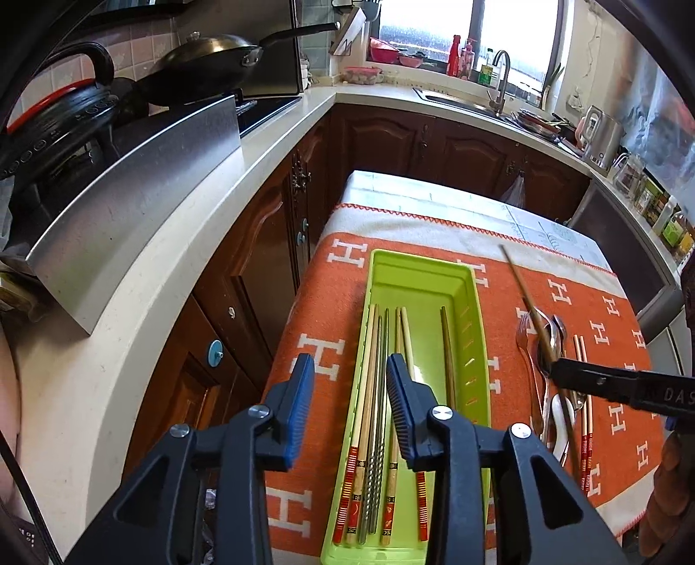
The nearer to the camera, of the counter seen at x=143, y=278 and the green tray seen at x=475, y=313, is the counter.
The picture puts point x=316, y=500 at a depth of 17.1 centimetres.
Comparing point x=501, y=418 and point x=335, y=218, the smaller distance from the camera belongs to point x=501, y=418.
The estimated depth of point x=272, y=486 from the camera is 17.5 centimetres.
